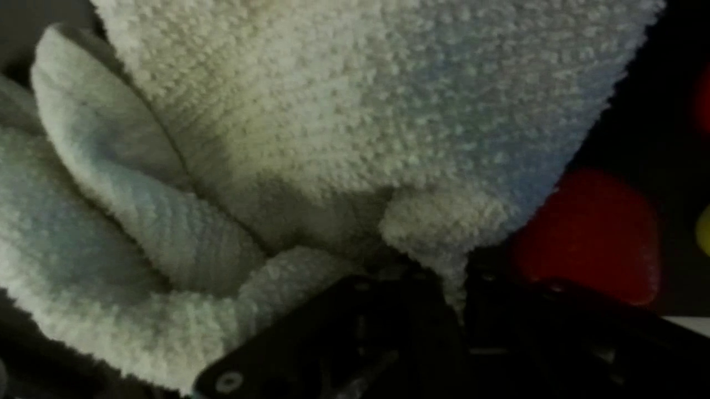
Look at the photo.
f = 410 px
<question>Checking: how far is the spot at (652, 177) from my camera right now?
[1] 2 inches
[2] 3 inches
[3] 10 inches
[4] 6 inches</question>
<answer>4</answer>
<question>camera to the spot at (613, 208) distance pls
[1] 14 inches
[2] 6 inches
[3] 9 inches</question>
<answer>2</answer>
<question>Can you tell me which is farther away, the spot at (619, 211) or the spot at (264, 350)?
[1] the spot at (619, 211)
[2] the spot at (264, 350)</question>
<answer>1</answer>
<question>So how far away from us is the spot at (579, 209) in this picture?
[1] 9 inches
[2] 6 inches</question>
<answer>2</answer>
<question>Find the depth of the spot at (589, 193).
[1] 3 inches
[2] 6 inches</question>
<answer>2</answer>
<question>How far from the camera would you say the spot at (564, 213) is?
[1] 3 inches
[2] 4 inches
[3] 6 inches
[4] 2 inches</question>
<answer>3</answer>
